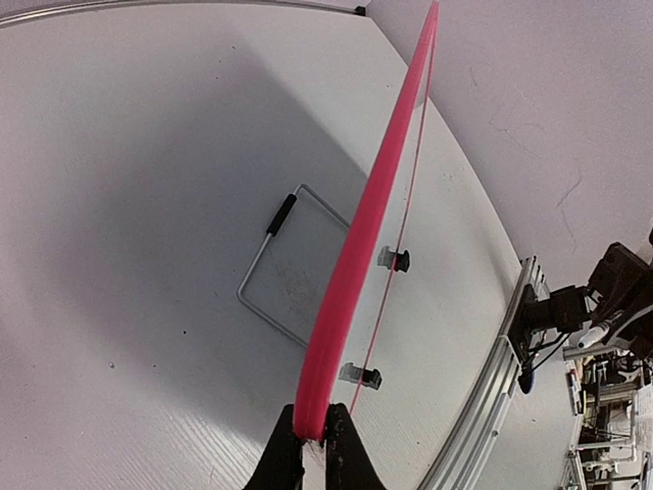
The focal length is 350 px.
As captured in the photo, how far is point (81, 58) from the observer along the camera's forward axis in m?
0.27

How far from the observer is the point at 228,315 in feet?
0.95

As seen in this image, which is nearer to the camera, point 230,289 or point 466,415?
point 230,289

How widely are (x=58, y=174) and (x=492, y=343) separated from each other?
65.6cm

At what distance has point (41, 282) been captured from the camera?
0.669ft

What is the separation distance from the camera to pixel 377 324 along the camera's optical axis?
39.3 centimetres

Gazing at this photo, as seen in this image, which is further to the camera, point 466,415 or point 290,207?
point 466,415

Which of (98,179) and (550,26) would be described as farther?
(550,26)

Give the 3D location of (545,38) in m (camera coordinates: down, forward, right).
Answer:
(-0.417, 0.533, 0.474)

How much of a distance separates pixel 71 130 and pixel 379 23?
30.50 inches

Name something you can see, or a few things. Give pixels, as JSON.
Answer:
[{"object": "wire stand", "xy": [282, 214]}]

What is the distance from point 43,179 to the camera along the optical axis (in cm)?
22.5

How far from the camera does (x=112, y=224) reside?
9.99 inches

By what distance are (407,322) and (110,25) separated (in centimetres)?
51.9

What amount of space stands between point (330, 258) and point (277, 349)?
12.1cm

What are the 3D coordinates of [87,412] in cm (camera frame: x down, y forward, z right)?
(12.8, 19.4, -16.9)

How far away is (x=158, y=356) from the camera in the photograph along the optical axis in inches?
9.57

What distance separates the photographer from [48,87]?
243mm
